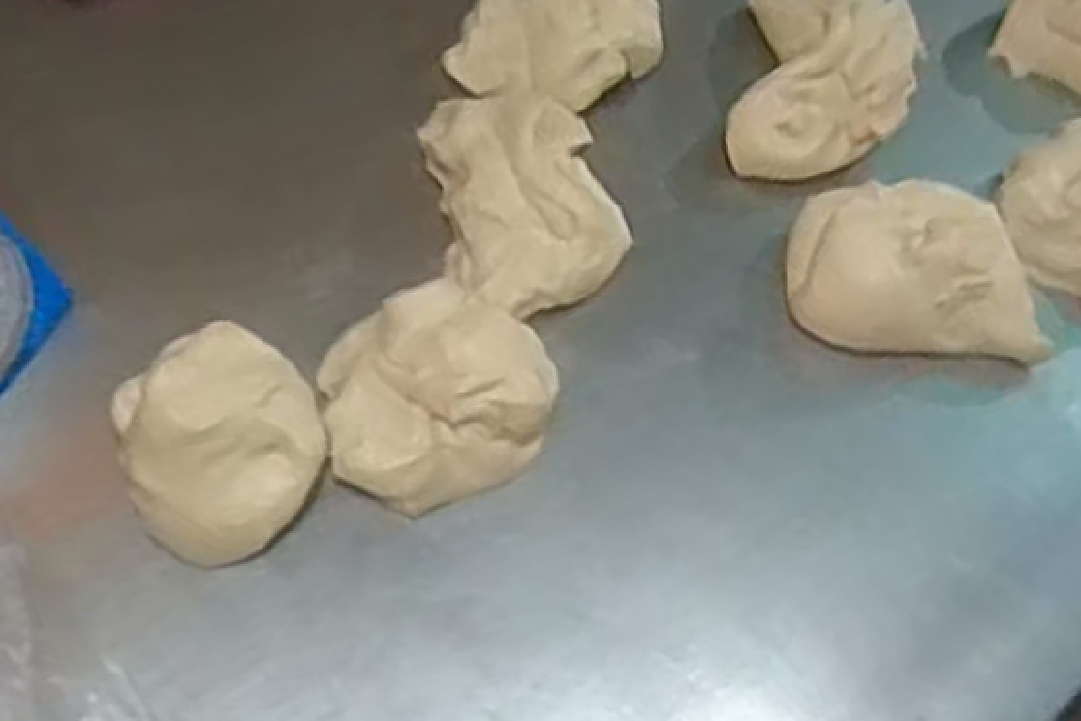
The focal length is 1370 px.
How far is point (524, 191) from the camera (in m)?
0.735
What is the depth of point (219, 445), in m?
0.643
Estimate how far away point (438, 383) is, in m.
0.666
